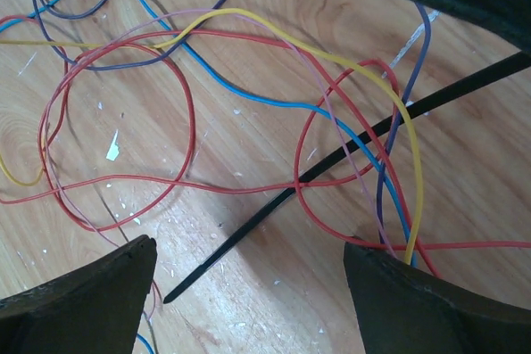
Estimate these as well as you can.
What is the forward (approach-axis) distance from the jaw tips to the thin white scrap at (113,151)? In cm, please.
6.9 centimeters.
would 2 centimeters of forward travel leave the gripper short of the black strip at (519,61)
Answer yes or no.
Yes.
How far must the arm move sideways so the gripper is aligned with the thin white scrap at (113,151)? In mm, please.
73 millimeters left.
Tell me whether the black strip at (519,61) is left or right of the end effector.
Right.
